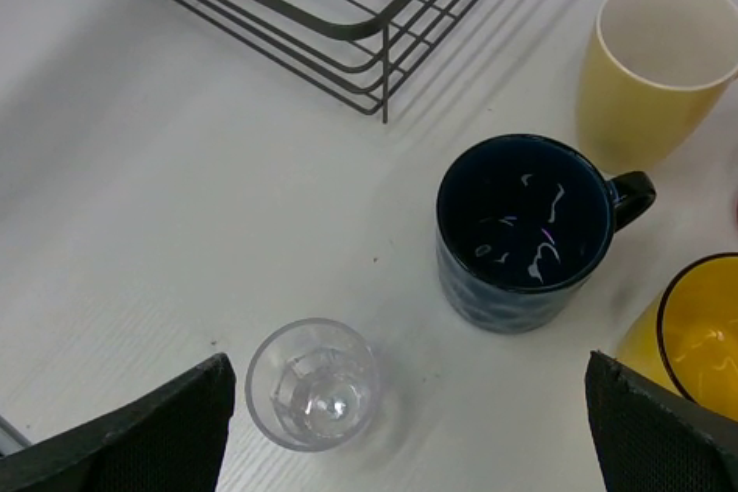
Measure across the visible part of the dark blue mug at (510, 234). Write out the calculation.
Real span ≈ 11.0 cm
Endpoints: (455, 311), (573, 148)
Span in pixels = √((573 − 455)² + (311 − 148)²) = 201 px
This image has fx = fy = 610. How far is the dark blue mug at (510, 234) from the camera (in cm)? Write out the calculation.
Depth = focal length × real span ÷ span in pixels = 610 × 11.0 ÷ 201 = 33.4 cm
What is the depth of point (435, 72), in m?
0.436
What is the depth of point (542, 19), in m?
0.453
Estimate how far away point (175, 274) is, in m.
0.382
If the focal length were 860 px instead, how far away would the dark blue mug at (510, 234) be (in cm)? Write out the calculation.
Depth = focal length × real span ÷ span in pixels = 860 × 11.0 ÷ 201 = 47.1 cm
